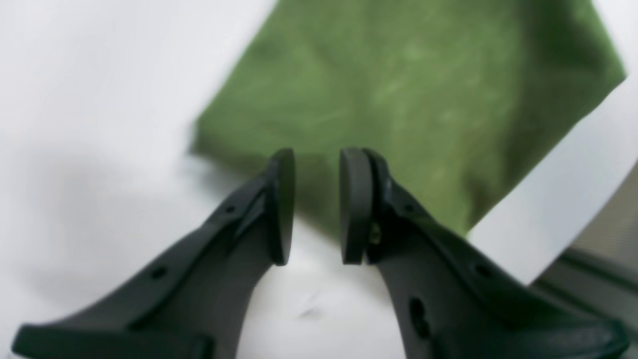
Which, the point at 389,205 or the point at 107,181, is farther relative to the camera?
the point at 107,181

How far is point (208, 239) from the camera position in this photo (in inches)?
2.76

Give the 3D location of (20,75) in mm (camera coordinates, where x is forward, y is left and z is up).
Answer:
(178, 205, 73)

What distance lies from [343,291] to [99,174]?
182 mm

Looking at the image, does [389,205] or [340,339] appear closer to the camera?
[389,205]

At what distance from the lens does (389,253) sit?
0.089m

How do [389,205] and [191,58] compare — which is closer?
[389,205]

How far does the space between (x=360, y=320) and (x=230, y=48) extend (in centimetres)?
20.2

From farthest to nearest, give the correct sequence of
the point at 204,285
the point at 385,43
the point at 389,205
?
the point at 385,43 → the point at 389,205 → the point at 204,285

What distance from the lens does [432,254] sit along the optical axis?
0.220ft

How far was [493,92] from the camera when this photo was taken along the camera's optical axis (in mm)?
176

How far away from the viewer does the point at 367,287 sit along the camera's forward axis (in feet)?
0.611

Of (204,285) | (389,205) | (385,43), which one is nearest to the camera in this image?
(204,285)

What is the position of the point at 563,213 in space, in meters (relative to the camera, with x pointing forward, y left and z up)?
(0.182, -0.163, -0.021)

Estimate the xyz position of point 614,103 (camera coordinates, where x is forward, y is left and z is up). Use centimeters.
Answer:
(17.7, -19.4, 5.3)

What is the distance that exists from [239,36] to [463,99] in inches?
5.89

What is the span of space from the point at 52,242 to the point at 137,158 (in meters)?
0.084

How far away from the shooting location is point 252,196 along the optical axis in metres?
0.092

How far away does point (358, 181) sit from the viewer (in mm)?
90

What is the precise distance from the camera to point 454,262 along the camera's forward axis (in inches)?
2.40

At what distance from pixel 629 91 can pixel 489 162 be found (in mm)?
105

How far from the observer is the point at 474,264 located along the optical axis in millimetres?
61

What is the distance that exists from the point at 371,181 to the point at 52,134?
8.63 inches
